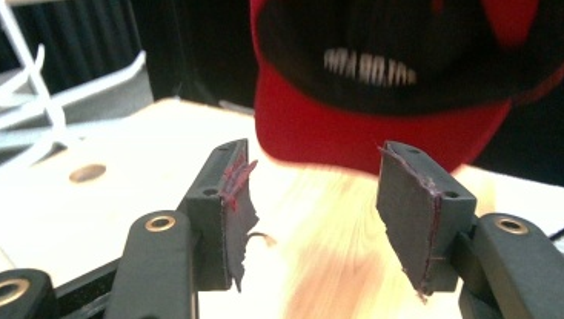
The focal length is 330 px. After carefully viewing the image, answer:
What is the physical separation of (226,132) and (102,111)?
176.9 centimetres

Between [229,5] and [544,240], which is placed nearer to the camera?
[544,240]

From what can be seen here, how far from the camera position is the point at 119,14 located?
2.262 metres

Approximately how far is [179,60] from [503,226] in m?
1.586

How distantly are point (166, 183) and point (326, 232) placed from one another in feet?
0.737

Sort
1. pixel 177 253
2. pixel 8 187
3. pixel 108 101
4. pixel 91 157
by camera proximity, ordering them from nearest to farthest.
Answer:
pixel 177 253 → pixel 8 187 → pixel 91 157 → pixel 108 101

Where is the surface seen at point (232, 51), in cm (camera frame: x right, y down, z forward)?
(-23.5, -51.8, 159.2)

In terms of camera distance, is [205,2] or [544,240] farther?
[205,2]

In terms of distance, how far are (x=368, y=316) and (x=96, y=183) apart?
38.0 centimetres

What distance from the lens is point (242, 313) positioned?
0.965 ft

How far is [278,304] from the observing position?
0.301 metres

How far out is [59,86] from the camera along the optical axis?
6.805 feet

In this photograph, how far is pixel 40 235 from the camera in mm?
374

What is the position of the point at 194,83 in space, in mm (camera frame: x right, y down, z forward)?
(-411, -358, 1565)

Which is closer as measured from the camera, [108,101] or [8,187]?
[8,187]

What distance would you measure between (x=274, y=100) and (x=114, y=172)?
1.067 feet

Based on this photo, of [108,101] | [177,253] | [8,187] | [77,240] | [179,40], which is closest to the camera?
[177,253]

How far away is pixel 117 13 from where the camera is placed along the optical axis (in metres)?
2.251

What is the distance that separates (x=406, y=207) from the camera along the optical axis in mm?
89

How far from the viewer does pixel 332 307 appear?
0.977 feet

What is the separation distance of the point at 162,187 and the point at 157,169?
4.7 cm

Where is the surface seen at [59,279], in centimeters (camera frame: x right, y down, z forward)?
(-21.6, 11.7, 32.4)

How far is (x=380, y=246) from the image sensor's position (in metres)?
0.356
